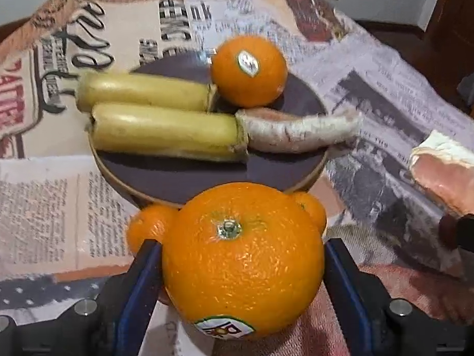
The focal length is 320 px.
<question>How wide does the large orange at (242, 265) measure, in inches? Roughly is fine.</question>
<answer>2</answer>
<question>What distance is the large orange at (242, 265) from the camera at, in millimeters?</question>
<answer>95</answer>
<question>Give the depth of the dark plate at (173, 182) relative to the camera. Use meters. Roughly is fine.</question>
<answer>0.21</answer>
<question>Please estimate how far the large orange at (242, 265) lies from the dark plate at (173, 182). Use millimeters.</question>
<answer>128</answer>
